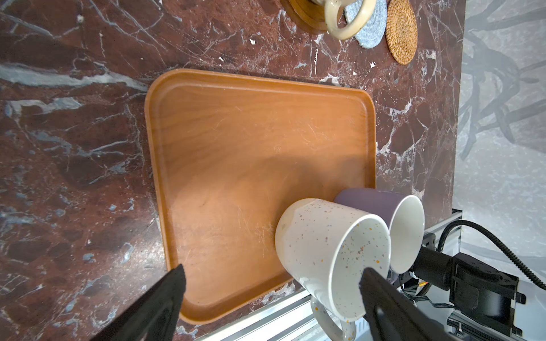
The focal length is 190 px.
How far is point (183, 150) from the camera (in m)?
0.174
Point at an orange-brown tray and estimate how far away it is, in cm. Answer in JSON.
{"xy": [256, 143], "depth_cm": 21.3}
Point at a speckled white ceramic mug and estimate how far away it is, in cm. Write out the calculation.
Pixel: (332, 239)
Edges: (308, 290), (355, 209)
Apparent size = sqrt((355 - 308)**2 + (290 - 209)**2) = 94 px
Actual size ~ 7.9 cm
Depth = focal length * actual size / apparent size = 190 * 7.9 / 94 = 16.0 cm
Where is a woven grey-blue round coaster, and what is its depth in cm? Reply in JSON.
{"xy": [368, 37], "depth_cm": 29.7}
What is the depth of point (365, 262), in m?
0.208
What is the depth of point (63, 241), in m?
0.141
